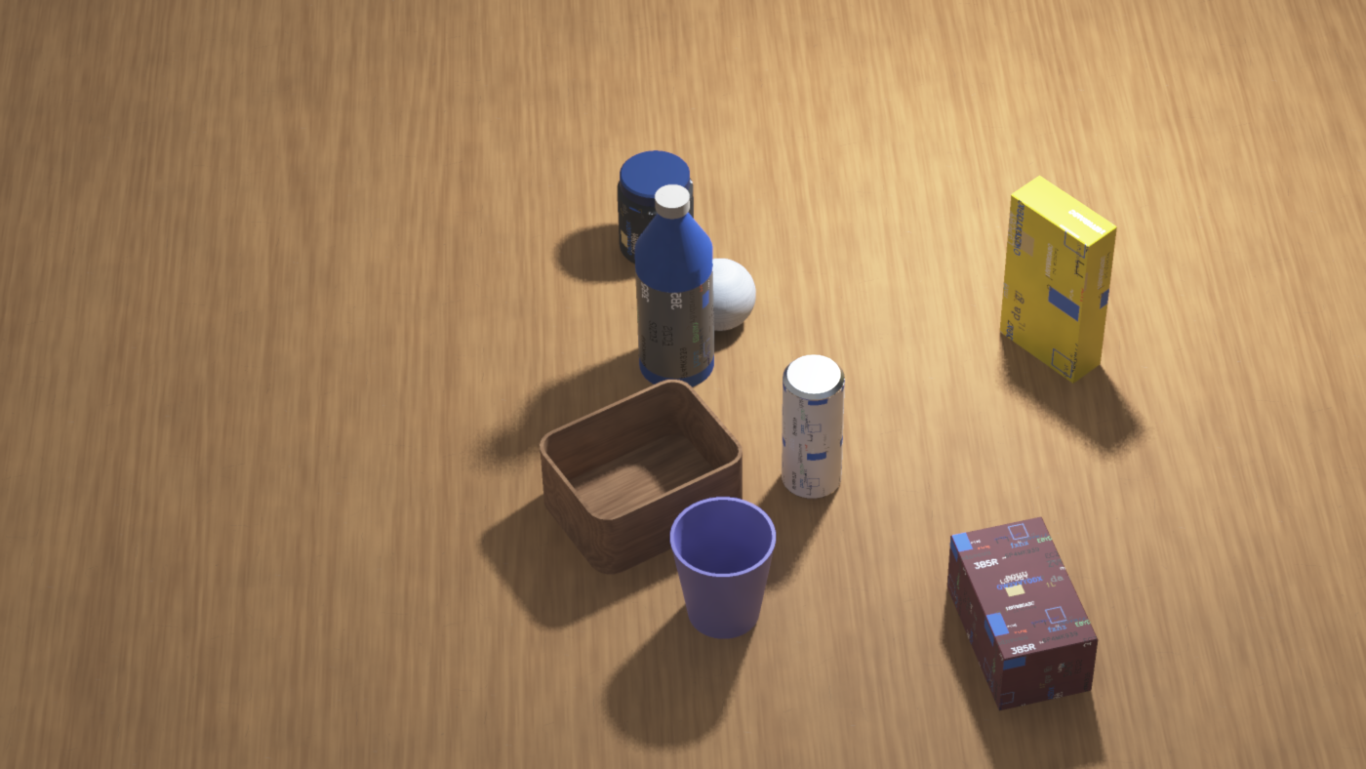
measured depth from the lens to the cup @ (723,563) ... 2.5 meters
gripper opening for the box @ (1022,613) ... 0.1 meters
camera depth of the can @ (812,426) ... 2.5 meters
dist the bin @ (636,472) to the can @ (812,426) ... 0.2 meters
